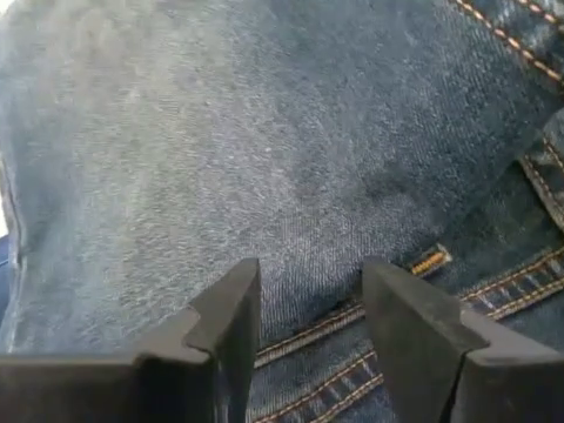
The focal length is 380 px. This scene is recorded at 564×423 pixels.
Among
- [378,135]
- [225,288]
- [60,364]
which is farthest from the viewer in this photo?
[378,135]

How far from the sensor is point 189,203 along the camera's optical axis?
0.155 meters

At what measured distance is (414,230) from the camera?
12.5 cm

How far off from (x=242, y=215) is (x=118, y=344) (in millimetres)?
74

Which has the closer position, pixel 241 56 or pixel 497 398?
pixel 497 398

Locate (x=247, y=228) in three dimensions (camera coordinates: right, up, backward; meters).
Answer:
(-0.013, -0.006, -0.143)

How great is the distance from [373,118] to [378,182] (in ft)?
0.072

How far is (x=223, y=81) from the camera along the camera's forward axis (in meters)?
0.159

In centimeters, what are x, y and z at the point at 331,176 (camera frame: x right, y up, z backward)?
(1.7, 1.2, -13.3)

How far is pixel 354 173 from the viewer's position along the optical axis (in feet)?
0.425

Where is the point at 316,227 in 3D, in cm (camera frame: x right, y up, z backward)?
(1.2, -0.6, -13.3)

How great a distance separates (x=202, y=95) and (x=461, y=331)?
136 mm

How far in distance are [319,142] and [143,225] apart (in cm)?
8.2

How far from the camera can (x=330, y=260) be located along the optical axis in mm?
130

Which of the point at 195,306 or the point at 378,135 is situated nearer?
the point at 195,306

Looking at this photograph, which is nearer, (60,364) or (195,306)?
(60,364)

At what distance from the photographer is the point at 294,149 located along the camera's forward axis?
5.54 inches

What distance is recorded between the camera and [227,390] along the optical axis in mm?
65

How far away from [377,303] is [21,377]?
0.081 m

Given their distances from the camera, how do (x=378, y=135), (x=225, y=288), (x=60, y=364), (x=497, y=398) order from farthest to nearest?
(x=378, y=135)
(x=225, y=288)
(x=497, y=398)
(x=60, y=364)

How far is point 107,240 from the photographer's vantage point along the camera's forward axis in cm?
16.8

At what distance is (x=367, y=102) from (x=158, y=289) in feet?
0.350

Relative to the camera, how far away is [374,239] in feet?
0.418
